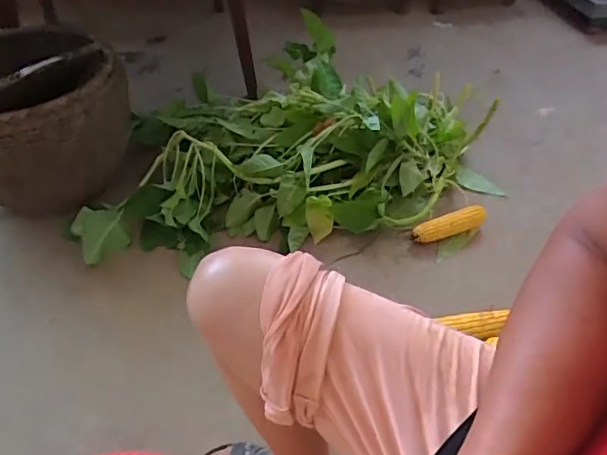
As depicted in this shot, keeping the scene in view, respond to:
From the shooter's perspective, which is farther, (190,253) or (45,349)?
(190,253)

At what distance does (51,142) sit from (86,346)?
40.0cm

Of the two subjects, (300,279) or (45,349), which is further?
(45,349)

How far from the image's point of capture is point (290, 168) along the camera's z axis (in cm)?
109.8

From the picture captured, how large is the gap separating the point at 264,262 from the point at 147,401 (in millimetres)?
524

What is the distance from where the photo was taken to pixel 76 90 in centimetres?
89.4

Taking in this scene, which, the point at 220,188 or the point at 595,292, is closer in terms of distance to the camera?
the point at 595,292

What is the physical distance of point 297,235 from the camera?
1.07 metres

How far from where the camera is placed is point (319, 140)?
1112 mm

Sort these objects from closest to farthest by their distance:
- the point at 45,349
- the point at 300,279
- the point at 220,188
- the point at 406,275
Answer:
the point at 300,279
the point at 45,349
the point at 406,275
the point at 220,188

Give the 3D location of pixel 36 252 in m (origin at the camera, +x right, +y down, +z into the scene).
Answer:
(-0.572, 0.053, 1.044)

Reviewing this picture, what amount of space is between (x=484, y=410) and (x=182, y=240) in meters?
0.85

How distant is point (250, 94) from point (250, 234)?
0.50 meters

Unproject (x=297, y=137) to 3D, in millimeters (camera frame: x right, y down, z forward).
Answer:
(-14, -211, 1147)

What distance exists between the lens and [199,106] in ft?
4.29

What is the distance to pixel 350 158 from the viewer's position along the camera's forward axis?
3.778ft

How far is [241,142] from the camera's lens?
3.604 feet

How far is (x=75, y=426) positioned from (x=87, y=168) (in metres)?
0.56

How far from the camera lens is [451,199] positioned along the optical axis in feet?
4.03

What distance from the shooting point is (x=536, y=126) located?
58.53 inches

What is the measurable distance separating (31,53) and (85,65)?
0.23 metres

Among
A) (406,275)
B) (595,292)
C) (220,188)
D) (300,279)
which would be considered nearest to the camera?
(595,292)

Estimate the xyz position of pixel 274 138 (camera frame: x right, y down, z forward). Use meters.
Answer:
(-0.066, -0.202, 1.118)
